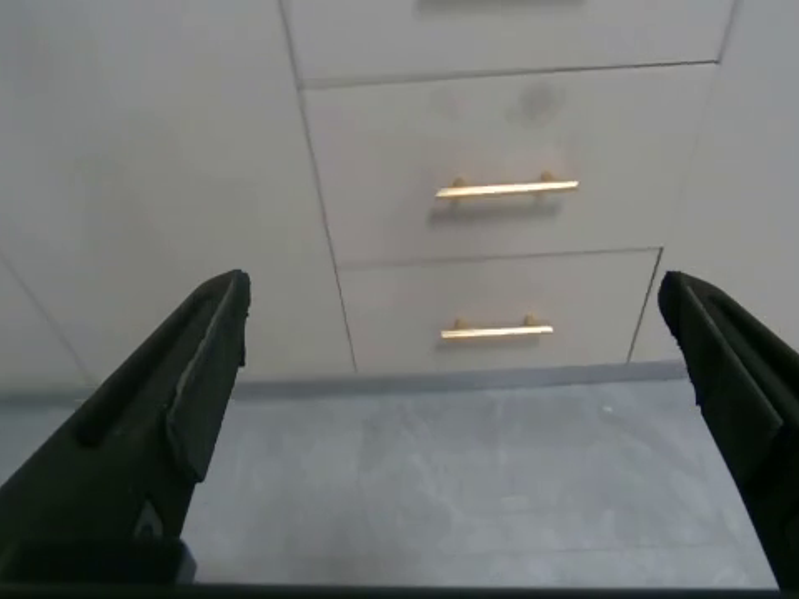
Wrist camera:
Question: Along its longest axis, how long is the drawer at (x=581, y=292)?
Answer: 0.406 m

